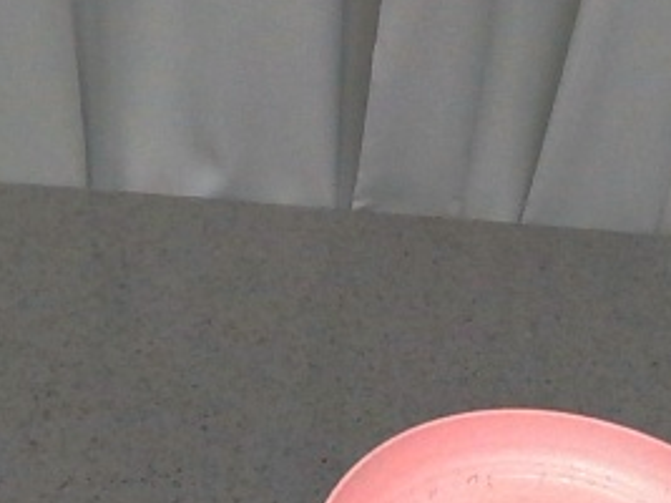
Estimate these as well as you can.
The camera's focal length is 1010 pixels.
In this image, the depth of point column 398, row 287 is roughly 662 mm.
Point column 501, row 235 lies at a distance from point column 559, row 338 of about 128 mm.
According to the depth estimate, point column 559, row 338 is 625 mm from the camera.
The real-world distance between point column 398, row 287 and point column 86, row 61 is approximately 280 mm.
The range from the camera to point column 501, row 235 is 734 mm.
